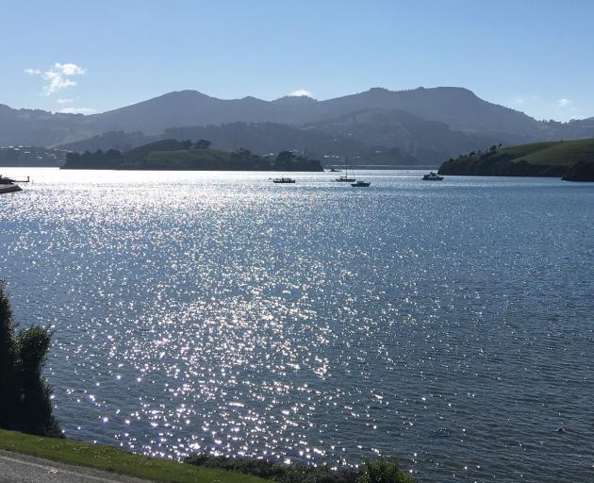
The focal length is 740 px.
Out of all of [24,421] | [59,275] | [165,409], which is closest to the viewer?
[24,421]

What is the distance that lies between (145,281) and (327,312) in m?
22.8

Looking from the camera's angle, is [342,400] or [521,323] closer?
[342,400]

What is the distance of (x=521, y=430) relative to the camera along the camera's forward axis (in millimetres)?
30078

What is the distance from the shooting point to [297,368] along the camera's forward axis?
128ft

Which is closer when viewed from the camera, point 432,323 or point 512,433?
point 512,433

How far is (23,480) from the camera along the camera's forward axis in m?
18.1

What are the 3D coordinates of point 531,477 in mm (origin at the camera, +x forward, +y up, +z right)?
(26047, -8275, 8209)

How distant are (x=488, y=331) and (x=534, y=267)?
32215mm

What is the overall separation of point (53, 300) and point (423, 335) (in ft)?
97.6

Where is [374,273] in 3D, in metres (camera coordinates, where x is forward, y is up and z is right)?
(73.62, -3.13, 7.70)

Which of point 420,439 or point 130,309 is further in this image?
point 130,309

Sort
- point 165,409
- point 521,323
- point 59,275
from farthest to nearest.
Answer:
point 59,275
point 521,323
point 165,409

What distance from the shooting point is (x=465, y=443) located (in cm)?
2880

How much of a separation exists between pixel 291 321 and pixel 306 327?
7.64ft

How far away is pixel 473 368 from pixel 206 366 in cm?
1402

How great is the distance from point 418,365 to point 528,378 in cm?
561

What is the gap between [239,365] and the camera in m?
39.6

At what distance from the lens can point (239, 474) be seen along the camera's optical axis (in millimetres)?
21688

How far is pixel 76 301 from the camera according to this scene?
5834 cm

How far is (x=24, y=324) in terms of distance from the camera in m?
48.6

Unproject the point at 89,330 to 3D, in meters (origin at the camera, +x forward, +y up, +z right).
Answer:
(47.84, -5.73, -13.38)

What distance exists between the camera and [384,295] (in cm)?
6034
